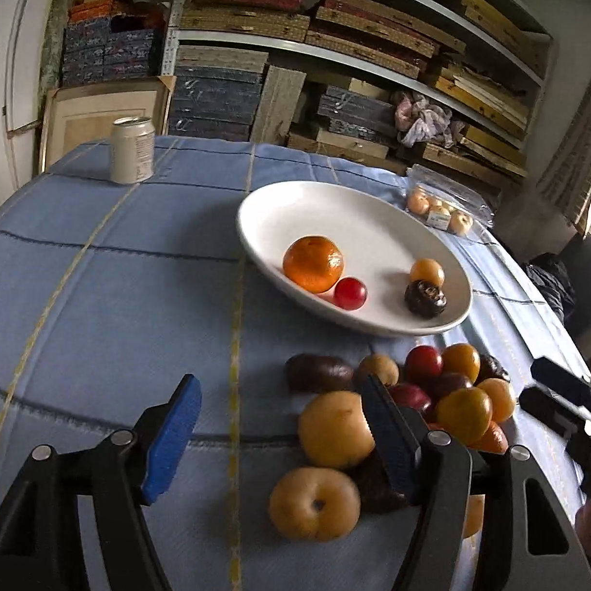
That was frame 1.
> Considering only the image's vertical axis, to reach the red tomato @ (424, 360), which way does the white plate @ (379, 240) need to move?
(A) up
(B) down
B
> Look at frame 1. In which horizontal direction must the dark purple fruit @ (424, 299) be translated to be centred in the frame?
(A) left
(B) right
A
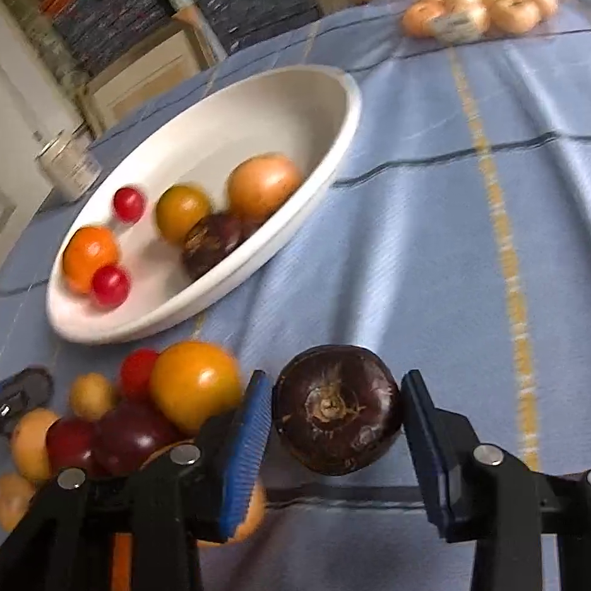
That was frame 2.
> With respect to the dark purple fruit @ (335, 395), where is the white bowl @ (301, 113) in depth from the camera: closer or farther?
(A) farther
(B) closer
A
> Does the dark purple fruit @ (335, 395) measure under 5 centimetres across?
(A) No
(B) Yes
B
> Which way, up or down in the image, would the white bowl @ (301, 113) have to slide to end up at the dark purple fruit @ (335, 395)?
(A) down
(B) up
A
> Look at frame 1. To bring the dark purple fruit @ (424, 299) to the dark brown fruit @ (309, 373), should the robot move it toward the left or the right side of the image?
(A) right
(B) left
B
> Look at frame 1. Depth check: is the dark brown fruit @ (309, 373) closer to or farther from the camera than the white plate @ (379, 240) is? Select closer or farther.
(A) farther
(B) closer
B
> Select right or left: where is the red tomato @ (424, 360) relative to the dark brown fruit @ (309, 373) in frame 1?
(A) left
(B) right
B
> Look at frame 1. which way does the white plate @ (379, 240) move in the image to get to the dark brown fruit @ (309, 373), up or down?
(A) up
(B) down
B
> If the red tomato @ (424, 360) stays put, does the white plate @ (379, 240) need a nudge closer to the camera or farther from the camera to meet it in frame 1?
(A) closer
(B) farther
A
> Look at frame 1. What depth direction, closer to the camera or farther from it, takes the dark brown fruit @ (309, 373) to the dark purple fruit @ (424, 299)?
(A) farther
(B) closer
A
